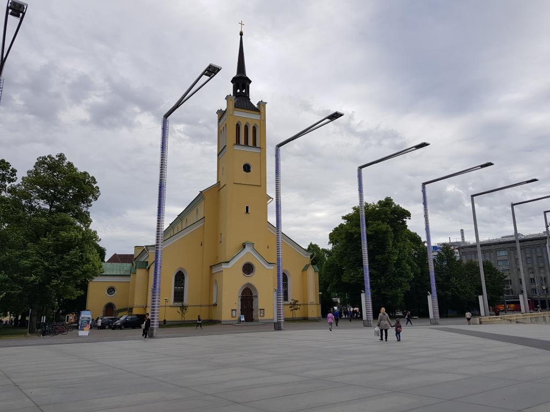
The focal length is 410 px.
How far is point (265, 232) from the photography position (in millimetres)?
45312

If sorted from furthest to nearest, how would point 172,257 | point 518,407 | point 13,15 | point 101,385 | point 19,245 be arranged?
point 172,257
point 19,245
point 13,15
point 101,385
point 518,407

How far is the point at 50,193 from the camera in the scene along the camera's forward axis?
33969 millimetres

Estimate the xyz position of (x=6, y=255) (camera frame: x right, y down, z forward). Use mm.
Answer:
(-19160, 3503, 29375)

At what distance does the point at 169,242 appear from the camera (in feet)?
142

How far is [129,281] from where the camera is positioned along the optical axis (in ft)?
177

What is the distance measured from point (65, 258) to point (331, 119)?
74.3ft

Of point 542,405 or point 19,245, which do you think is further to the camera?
point 19,245

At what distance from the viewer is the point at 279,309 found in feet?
96.9

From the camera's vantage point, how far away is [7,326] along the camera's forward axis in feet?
186

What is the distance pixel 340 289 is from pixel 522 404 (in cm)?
4483

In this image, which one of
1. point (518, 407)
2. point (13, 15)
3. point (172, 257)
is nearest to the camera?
point (518, 407)

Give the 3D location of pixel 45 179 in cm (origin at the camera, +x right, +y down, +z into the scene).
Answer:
(-1847, -214, 3316)

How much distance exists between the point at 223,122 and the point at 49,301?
26148 mm

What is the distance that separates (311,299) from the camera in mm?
46719

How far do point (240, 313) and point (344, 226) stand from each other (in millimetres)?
16343

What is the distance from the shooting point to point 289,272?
155 feet

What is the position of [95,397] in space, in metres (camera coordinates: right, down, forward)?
(-3.34, 3.58, 7.68)

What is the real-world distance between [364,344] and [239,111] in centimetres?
3454

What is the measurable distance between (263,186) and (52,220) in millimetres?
21284

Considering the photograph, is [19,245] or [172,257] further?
[172,257]

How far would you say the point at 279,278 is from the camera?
1179 inches

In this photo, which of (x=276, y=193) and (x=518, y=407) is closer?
(x=518, y=407)
